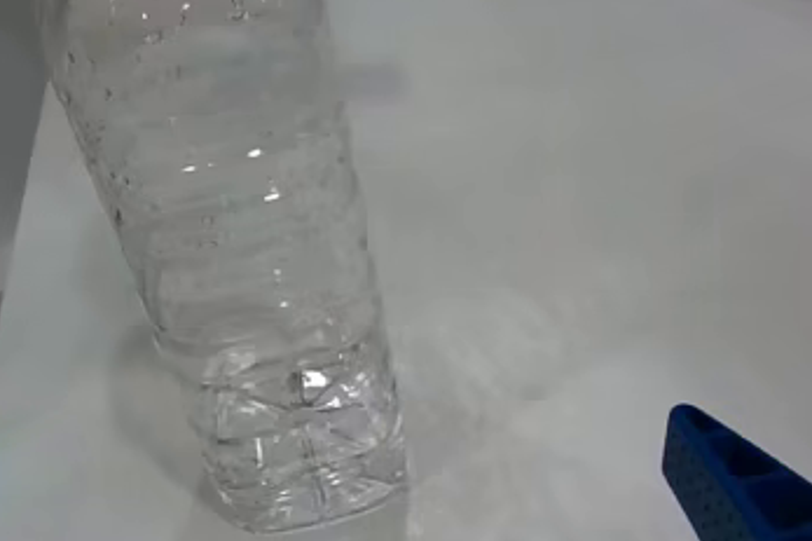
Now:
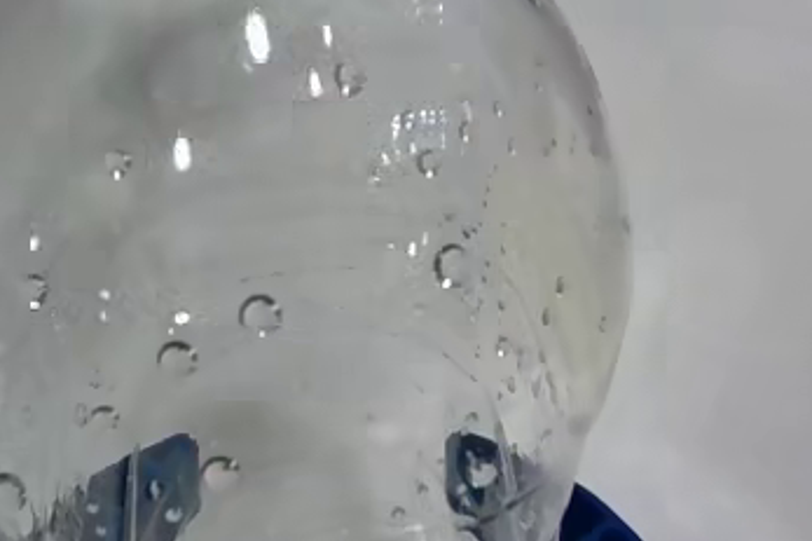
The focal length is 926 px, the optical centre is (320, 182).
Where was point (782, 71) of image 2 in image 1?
[755, 115]
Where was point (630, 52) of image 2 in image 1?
[633, 99]
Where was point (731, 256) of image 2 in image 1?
[693, 235]
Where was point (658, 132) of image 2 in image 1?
[647, 152]
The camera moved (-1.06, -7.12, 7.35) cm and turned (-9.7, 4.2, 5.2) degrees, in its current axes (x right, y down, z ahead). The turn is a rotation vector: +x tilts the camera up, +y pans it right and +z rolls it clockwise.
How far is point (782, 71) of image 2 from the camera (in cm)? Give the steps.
Match in image 1: (755, 115)
Lens distortion: small
Without the rotation = (755, 115) rotated by (9.7, -4.2, -5.2) degrees = (672, -78)
Shift in y = -78 - 71 = -149 px
Pixels from centre = -78 - 182 = -260 px
Depth = (focal length * move down - pixels from centre * move ahead) / shift = (926 * (-7.12) - (-260) * 7.35) / (-149) = (-6593.12 - (-1911)) / (-149) = -4682.12 / (-149) = 31.4 cm
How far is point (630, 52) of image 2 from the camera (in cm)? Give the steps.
Match in image 1: (633, 99)
Lens distortion: small
Without the rotation = (633, 99) rotated by (9.7, -4.2, -5.2) degrees = (552, -85)
Shift in y = -85 - 52 = -137 px
Pixels from centre = -85 - 182 = -267 px
Depth = (focal length * move down - pixels from centre * move ahead) / shift = (926 * (-7.12) - (-267) * 7.35) / (-137) = (-6593.12 - (-1962.45)) / (-137) = -4630.67 / (-137) = 33.8 cm
